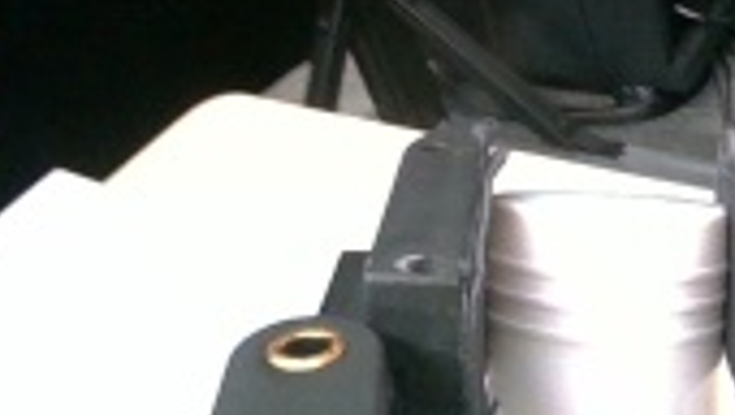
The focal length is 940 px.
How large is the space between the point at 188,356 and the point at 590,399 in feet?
0.97

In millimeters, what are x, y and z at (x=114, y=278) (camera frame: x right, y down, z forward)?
(-104, 29, 418)

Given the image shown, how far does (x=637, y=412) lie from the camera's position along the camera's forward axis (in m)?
0.08

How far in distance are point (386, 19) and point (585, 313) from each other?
1.37 meters

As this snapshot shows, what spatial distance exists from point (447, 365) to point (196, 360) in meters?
0.30

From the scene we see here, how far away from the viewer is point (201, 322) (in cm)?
37.7

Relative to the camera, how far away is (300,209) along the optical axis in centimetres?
44.1

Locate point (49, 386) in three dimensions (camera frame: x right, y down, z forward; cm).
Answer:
(-11.7, 6.7, 38.3)

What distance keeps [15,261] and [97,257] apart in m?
0.04

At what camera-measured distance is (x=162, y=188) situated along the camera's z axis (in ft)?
1.63

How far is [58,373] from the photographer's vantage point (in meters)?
0.39

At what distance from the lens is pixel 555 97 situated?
4.821 ft

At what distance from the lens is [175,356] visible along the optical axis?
0.37 metres

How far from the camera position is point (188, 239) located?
42.0cm

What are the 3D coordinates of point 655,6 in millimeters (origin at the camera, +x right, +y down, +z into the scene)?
(405, -282, 1267)

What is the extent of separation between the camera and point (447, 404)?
7.3cm
